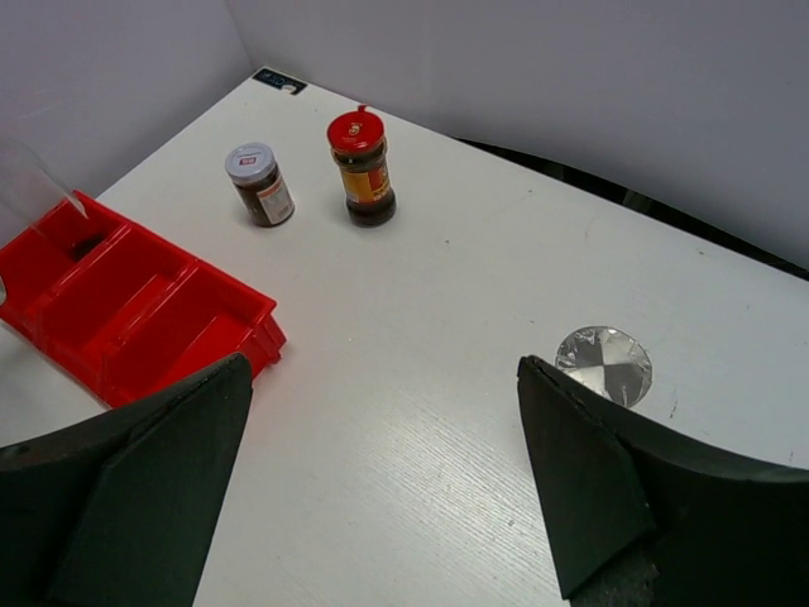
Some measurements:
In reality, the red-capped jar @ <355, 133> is 5.5 centimetres wide.
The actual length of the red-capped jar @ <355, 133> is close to 14.2 centimetres.
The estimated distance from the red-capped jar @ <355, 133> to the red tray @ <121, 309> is 37.1 centimetres.
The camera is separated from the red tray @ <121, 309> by 62.7 centimetres.
